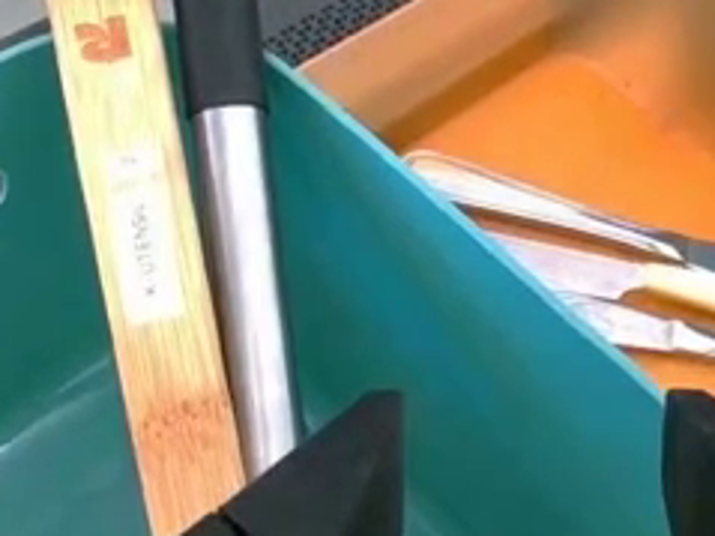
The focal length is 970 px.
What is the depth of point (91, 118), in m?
0.214
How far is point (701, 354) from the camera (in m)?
0.338
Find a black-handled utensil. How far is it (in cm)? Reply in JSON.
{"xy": [219, 112], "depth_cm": 22.2}
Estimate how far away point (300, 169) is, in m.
0.247
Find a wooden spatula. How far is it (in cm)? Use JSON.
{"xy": [130, 235], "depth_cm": 20.8}
